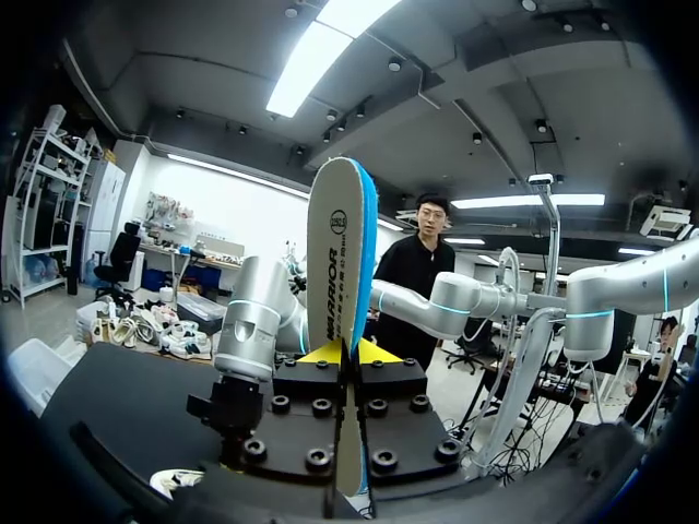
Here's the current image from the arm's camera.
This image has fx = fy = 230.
Is the spot at (398, 140) located more distant from the camera compared to the spot at (298, 79)? -> Yes.
Which is the closer of the two, the spot at (312, 108) or the spot at (224, 173)? -> The spot at (312, 108).
Work out which of the spot at (285, 90) and the spot at (483, 143) is closer to the camera. -> The spot at (285, 90).
What is the depth value of the spot at (344, 141)? Give it in feet. -> 10 feet.
